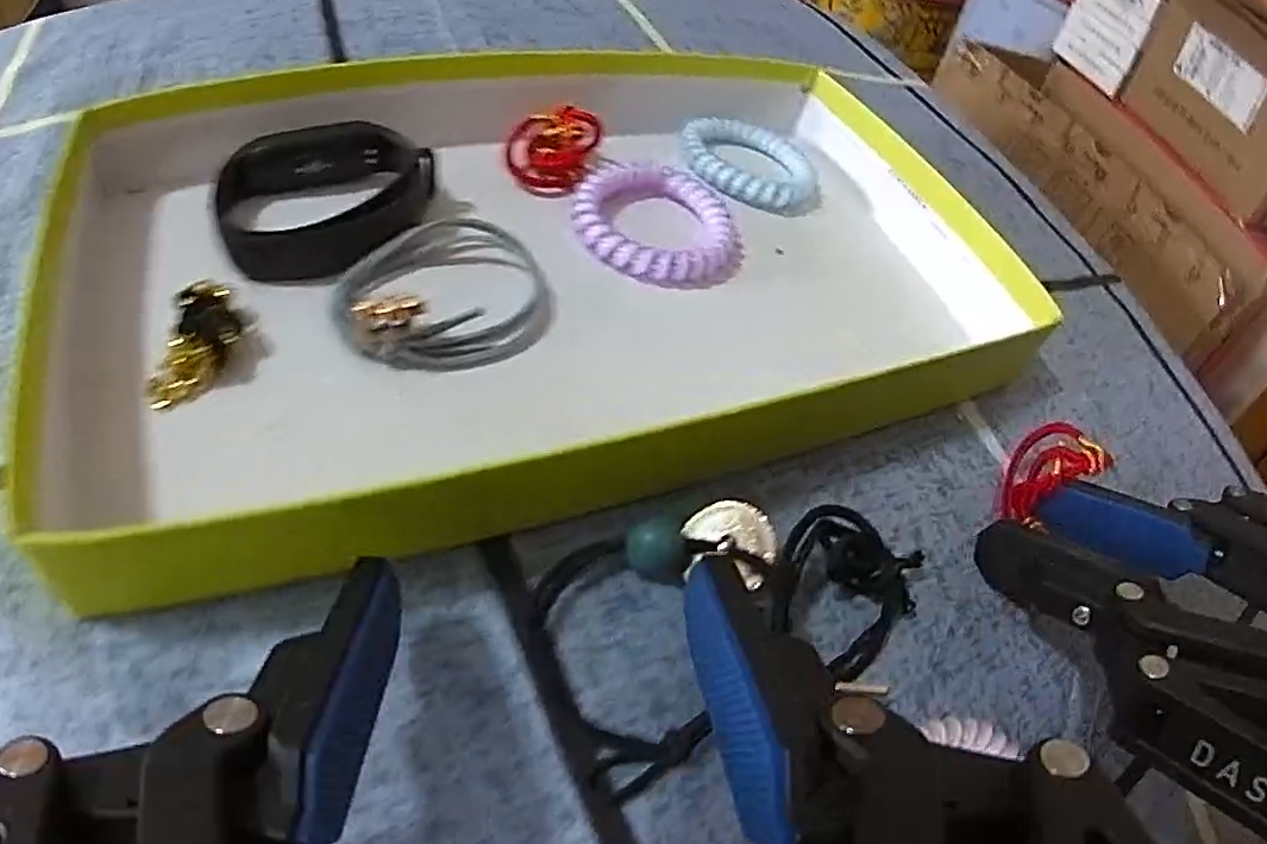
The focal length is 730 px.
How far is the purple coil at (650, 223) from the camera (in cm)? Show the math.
Physical span ≈ 5.4 cm
Opposite edges: (573, 202), (741, 248)
Apparent span = sqrt((741 - 573)^2 + (248 - 202)^2) = 174 px
Distance = focal length * physical span / apparent span = 730 * 5.4 / 174 = 22.7 cm
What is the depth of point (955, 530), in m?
0.17
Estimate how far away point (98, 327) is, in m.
0.17
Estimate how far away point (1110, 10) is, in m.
0.62
